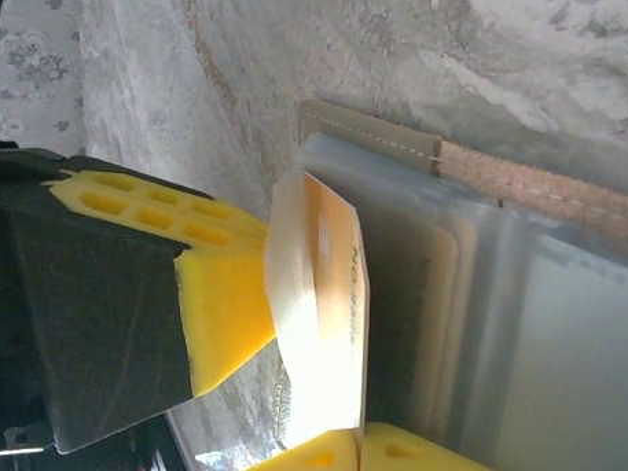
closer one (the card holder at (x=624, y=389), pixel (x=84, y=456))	The card holder at (x=624, y=389)
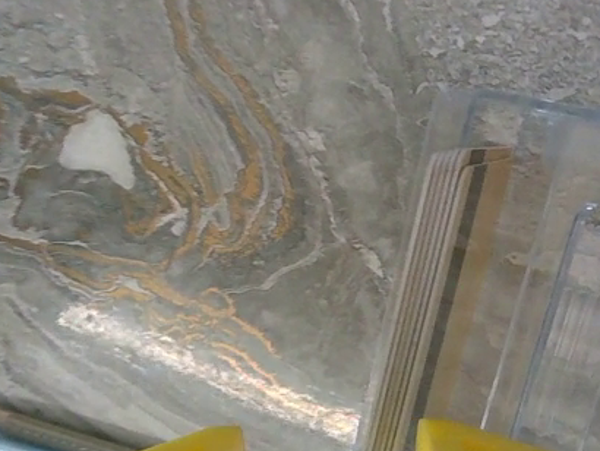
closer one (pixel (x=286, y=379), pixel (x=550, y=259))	Pixel (x=550, y=259)
